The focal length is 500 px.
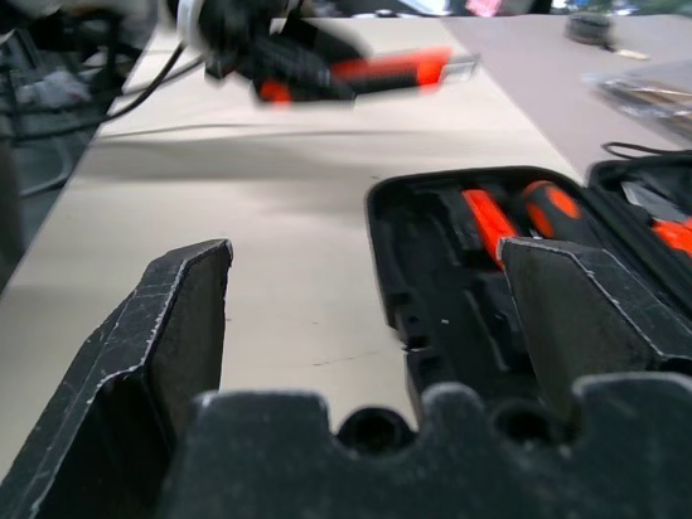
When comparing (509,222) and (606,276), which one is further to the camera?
(509,222)

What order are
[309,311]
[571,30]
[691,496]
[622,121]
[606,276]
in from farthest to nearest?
[571,30] → [622,121] → [309,311] → [606,276] → [691,496]

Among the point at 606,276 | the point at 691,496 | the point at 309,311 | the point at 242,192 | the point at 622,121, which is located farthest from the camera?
the point at 622,121

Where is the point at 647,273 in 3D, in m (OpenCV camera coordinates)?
(0.159, 0.007, 0.265)

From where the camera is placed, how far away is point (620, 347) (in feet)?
0.215

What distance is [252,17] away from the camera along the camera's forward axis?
280 millimetres

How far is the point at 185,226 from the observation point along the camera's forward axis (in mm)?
316

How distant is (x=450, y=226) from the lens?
29.7 cm

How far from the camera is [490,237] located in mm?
280

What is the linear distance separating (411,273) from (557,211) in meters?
0.098

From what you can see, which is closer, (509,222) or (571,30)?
(509,222)

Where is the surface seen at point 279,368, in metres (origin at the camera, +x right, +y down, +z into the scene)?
(-0.032, 0.052, 0.240)

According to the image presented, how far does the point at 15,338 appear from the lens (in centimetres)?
24.6

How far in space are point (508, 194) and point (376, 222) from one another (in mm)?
92

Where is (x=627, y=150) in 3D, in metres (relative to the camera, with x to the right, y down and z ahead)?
(0.249, -0.097, 0.440)

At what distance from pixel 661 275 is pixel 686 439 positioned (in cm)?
24.5

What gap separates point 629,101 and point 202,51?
41.0cm

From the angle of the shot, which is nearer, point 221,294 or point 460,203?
point 221,294

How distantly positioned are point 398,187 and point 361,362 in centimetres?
11.9

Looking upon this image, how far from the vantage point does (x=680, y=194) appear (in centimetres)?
32.3

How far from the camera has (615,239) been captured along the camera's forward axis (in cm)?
28.5

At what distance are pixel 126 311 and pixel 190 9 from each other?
0.265 m

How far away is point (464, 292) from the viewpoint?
26.9cm
